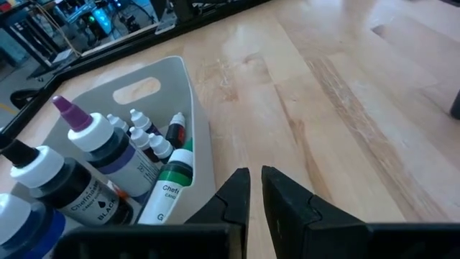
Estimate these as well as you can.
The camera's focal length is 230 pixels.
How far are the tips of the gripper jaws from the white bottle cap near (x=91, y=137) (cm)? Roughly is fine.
12 centimetres
